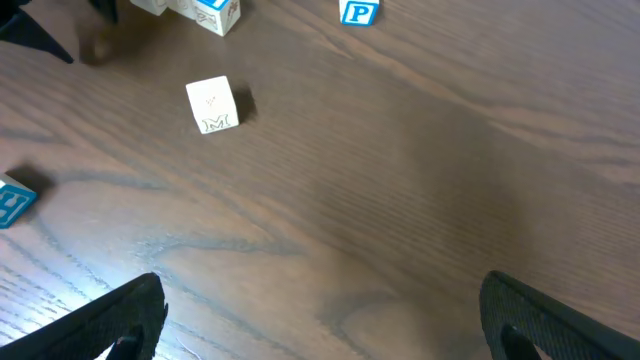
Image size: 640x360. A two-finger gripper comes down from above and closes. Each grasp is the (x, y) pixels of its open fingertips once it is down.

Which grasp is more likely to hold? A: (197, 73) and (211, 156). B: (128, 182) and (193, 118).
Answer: A

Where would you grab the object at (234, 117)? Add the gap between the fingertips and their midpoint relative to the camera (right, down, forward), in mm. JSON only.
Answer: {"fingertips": [[181, 119], [247, 104]], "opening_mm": 53, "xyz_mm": [-81, -53, 258]}

